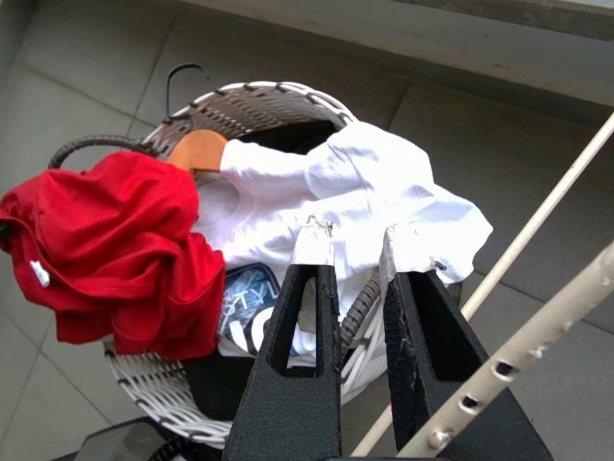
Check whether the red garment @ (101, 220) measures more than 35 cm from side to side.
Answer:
no
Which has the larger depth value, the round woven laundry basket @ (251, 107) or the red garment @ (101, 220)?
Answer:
My answer is the round woven laundry basket.
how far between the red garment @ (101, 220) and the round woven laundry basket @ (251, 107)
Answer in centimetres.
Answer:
I'd say 18.3 cm.
